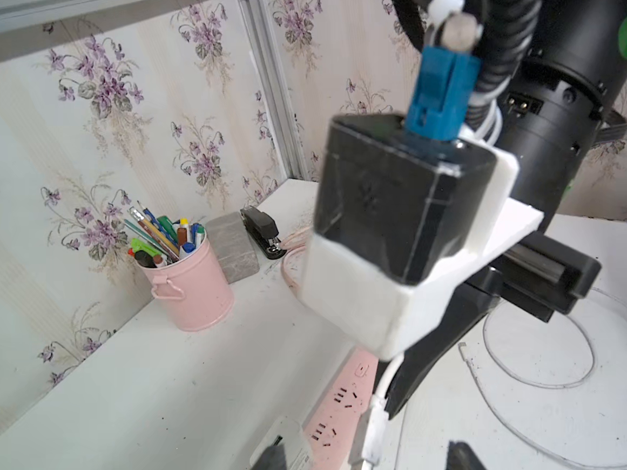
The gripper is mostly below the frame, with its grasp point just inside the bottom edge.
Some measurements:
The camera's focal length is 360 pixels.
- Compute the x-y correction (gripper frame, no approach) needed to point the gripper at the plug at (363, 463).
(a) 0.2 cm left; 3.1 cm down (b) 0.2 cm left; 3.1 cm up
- a
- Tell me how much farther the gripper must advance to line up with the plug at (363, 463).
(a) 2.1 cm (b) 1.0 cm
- a
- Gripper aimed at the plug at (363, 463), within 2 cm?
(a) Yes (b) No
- b
